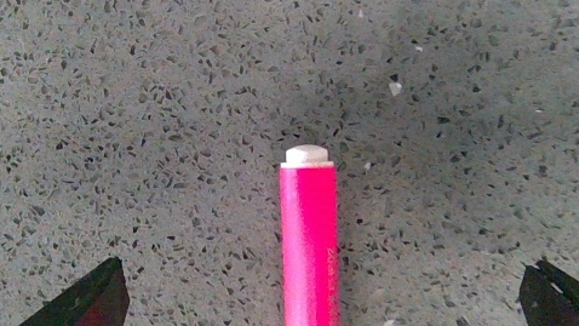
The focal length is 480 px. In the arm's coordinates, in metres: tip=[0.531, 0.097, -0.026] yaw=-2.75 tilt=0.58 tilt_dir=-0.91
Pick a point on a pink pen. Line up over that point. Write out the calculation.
Pink pen: pixel (311, 293)
Going straight down, the gripper lands at: (323, 252)
Offset right in the picture ≈ -0.003 m
Offset up in the picture ≈ -0.012 m
Picture right, in the arm's axes = (cos(yaw), sin(yaw)) = (cos(-2.75), sin(-2.75)) = (-0.924, -0.382)
Picture up, in the arm's axes = (-sin(yaw), cos(yaw)) = (0.382, -0.924)
Move = offset right × picture right + offset up × picture up = -0.003 × (-0.924, -0.382) + (-0.012) × (0.382, -0.924) = (-0.002, 0.012) m
Goal = tip + move = (0.531, 0.097) + (-0.002, 0.012) = (0.529, 0.109) m
Length of the move = √((-0.002)² + 0.012²) = 0.012 m
Lined up to begin with (within 0.02 m)? 0.012 < 0.02, so yes
